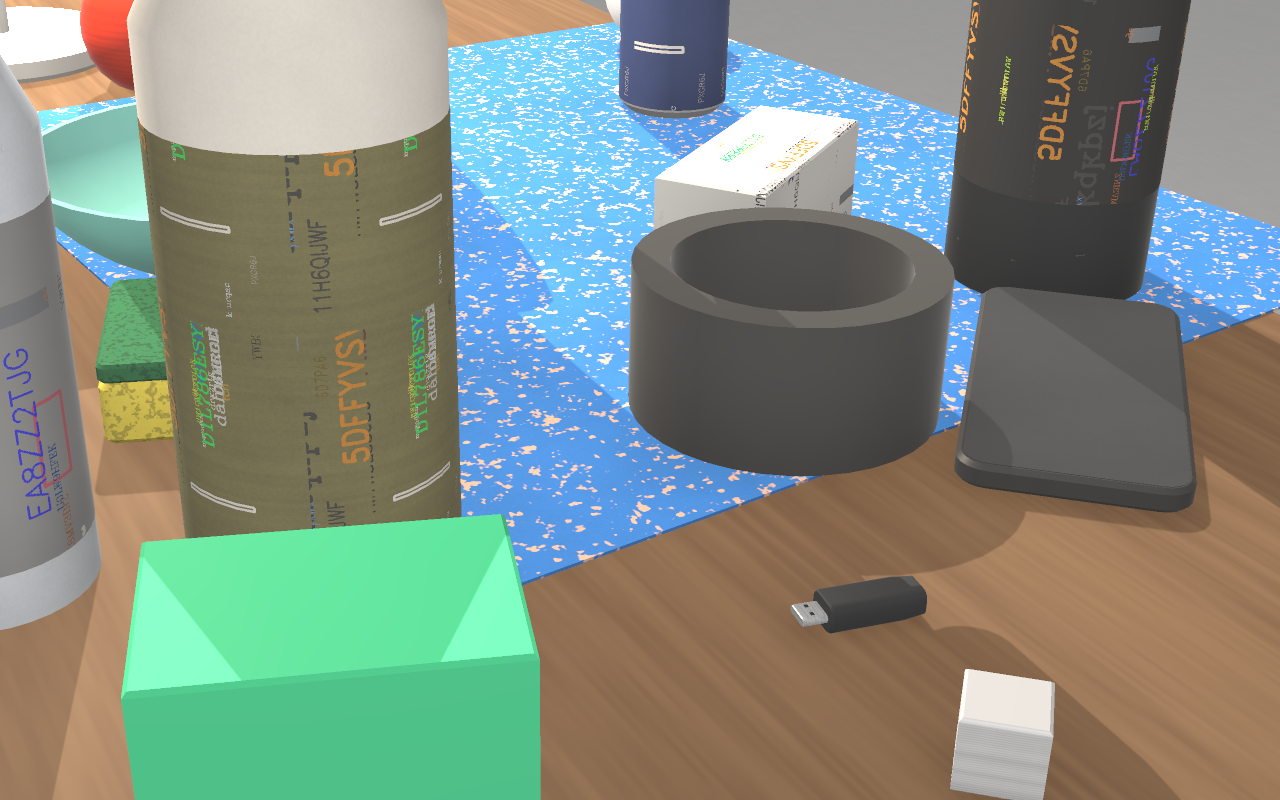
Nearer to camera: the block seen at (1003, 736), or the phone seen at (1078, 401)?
The block is nearer.

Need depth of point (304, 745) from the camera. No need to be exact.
Around 0.28 m.

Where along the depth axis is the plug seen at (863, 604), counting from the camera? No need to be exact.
Approximately 0.42 m.

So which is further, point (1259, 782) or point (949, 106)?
Point (949, 106) is further away.

